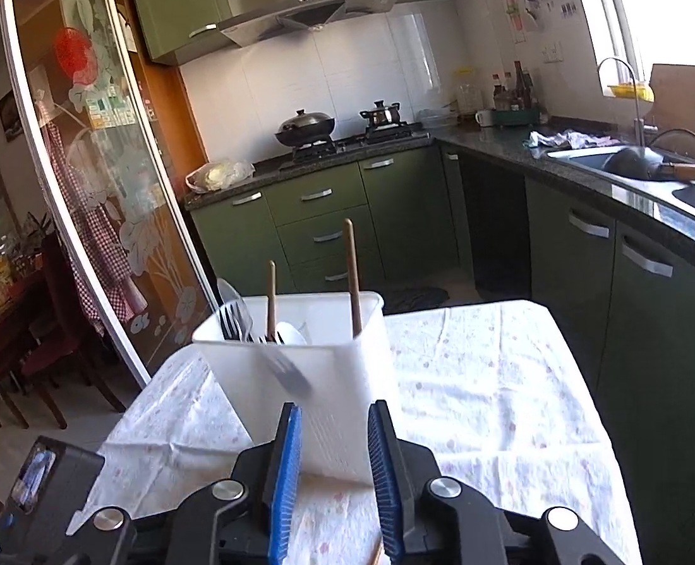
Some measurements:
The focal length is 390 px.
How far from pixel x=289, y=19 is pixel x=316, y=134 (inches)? About 26.5 inches.
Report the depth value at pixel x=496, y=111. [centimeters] About 168.8 centimeters.
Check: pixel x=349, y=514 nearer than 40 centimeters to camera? Yes.
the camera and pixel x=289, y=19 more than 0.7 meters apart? Yes.
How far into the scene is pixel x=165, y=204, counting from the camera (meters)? About 1.690 meters.
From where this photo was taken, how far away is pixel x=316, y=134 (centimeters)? About 191.7 centimeters.
